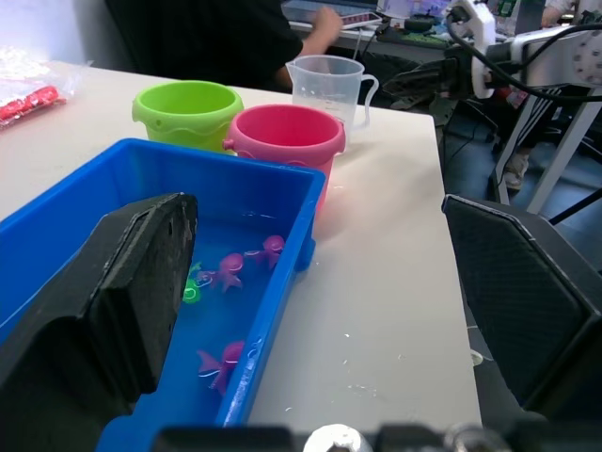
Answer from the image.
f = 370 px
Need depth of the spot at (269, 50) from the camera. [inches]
Depth: 35.0 in.

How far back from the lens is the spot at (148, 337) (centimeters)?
Approximately 6.6 cm.

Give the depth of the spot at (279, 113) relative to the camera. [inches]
Looks like 15.8 in.

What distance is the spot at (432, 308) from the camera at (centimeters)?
The depth is 30.6 cm.

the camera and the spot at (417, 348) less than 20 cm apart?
No

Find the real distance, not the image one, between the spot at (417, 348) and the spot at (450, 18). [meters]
It comes to 0.381 m.

